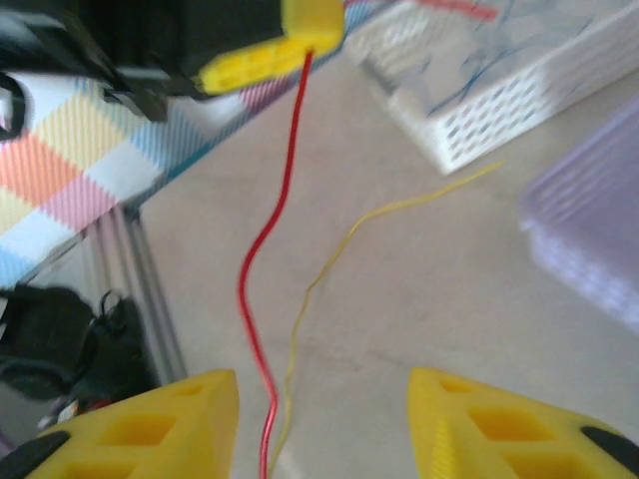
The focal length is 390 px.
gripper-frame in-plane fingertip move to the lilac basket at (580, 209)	right by 21.1 cm, down by 4.3 cm
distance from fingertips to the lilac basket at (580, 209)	31.2 cm
